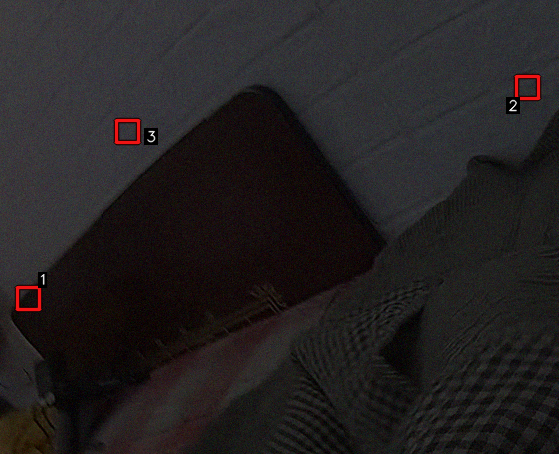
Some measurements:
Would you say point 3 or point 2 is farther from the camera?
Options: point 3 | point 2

point 3

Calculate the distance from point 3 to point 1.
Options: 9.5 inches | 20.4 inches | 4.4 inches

20.4 inches

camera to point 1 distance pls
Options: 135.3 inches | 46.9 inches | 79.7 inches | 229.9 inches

46.9 inches

